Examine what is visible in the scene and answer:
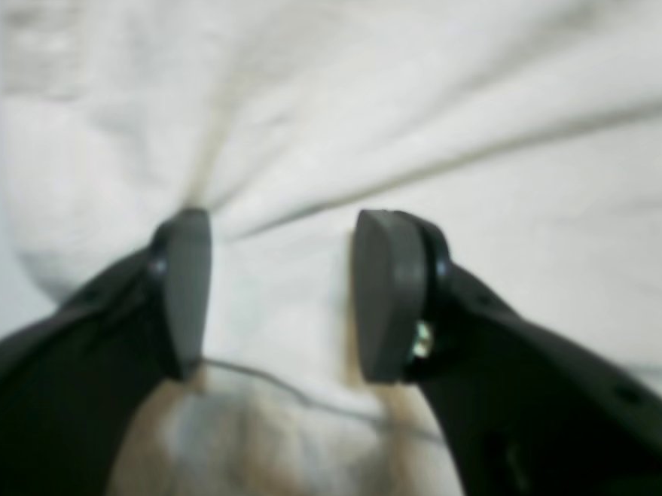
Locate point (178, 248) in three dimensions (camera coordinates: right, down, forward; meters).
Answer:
(-0.035, 0.000, 0.090)

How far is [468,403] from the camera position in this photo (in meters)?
0.084

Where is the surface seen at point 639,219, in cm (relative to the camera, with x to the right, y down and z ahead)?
(10.1, -0.9, 14.7)

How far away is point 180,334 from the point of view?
3.64 inches

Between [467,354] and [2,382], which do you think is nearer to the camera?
[2,382]

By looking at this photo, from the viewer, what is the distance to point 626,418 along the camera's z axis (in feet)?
0.186

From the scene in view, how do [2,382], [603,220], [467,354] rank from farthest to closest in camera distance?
[603,220], [467,354], [2,382]

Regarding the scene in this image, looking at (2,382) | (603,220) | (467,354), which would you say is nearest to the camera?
(2,382)

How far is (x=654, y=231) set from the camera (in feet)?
0.485

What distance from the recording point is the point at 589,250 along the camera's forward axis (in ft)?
0.477

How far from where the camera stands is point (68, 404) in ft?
0.214

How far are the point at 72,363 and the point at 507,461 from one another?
7.8 cm

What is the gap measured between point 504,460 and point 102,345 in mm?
76

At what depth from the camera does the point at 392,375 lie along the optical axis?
0.095 meters

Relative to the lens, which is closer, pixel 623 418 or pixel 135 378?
pixel 623 418

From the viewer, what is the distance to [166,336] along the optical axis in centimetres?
8.8

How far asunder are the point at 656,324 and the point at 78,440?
17.9cm

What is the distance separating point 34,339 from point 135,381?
27 millimetres

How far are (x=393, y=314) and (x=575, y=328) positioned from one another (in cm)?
9.3

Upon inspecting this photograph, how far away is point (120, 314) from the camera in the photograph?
0.251 ft

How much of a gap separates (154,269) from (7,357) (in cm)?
3.1

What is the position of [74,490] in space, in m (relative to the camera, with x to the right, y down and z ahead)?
(-0.046, 0.044, 0.067)

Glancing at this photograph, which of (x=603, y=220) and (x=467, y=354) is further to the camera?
(x=603, y=220)
